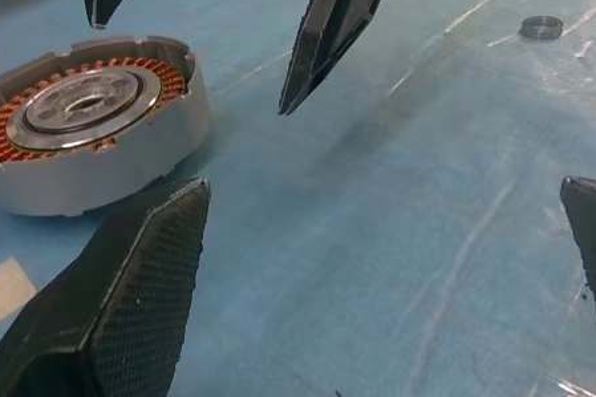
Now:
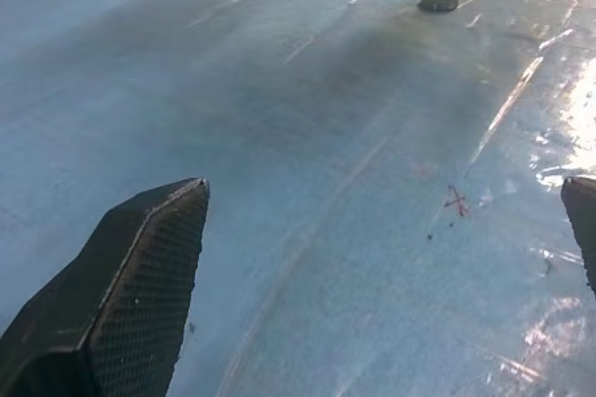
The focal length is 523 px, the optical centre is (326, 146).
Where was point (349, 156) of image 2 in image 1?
[477, 200]
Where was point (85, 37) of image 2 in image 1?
hidden
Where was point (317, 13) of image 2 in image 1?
[413, 43]
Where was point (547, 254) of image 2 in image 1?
out of view
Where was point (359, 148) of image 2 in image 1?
[485, 191]
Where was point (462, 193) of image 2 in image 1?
out of view
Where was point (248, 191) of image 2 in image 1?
[374, 239]
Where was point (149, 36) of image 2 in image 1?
[242, 67]
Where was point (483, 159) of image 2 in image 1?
out of view
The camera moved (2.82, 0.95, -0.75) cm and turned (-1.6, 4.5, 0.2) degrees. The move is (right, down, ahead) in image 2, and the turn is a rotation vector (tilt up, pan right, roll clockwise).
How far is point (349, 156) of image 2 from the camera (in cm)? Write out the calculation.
In image 1: (477, 200)
Lens distortion: small
Without the rotation = (477, 200) rotated by (1.6, -4.5, -0.2) degrees = (433, 184)
Shift in x = 433 - 349 = 84 px
Pixels from centre = 433 - 326 = 107 px
Depth = (focal length · move right - pixels from centre · move ahead) / shift = (523 · 2.82 - 107 · (-0.75)) / 84 = (1474.86 - (-80.25)) / 84 = 1555.11 / 84 = 18.5 cm
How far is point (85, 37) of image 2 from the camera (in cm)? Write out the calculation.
In image 1: hidden, so can't triangulate
Depth ≈ 28.1 cm
